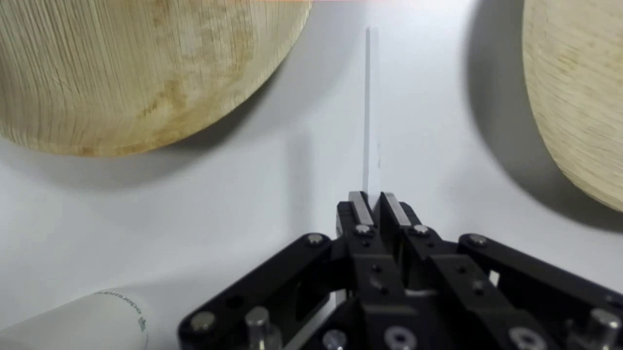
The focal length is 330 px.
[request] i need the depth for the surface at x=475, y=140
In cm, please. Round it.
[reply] 23 cm
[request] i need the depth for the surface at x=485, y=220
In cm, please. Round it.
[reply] 23 cm
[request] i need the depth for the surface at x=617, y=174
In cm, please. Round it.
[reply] 23 cm
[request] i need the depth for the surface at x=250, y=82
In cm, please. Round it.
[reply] 19 cm
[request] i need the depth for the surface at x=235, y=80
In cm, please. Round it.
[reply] 20 cm
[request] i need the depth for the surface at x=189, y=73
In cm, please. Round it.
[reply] 22 cm
